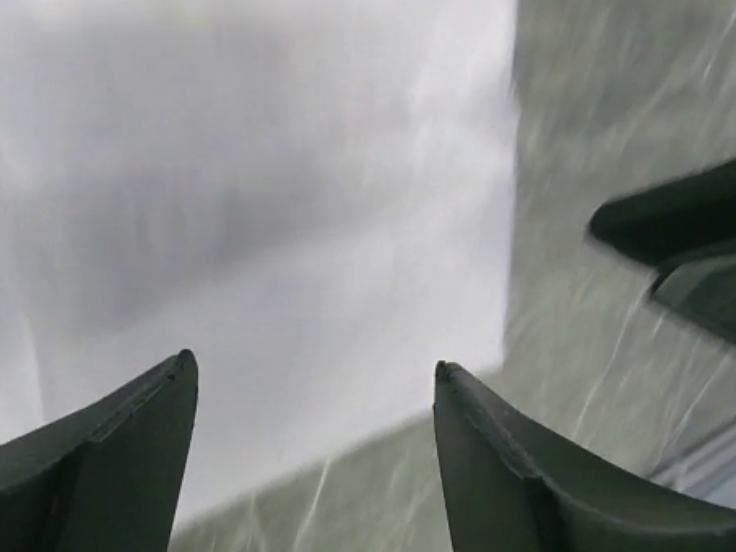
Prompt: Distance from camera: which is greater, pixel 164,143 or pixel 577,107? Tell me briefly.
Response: Pixel 577,107 is the farther one.

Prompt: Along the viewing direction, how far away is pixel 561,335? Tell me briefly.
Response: Somewhere near 40.7 cm.

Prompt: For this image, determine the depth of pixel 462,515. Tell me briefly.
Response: Looks like 11.7 cm.

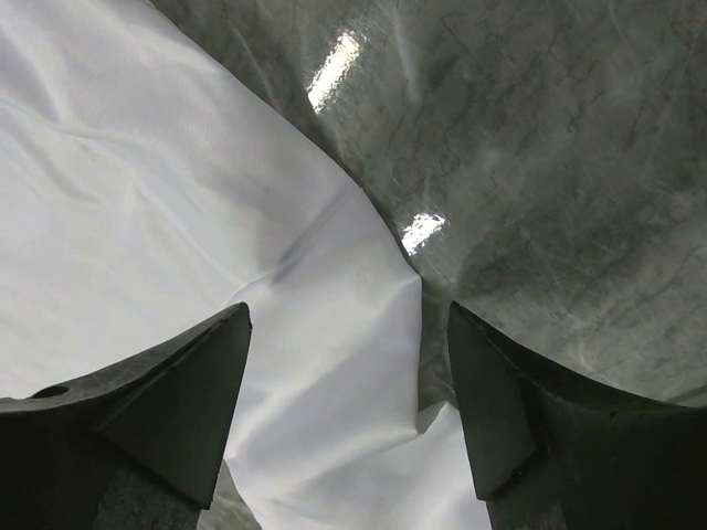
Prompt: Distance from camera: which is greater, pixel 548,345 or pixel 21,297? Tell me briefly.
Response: Pixel 21,297 is the farther one.

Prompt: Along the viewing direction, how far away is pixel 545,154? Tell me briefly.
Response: Somewhere near 12.2 cm.

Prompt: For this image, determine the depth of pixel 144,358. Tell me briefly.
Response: Looks like 9.6 cm.

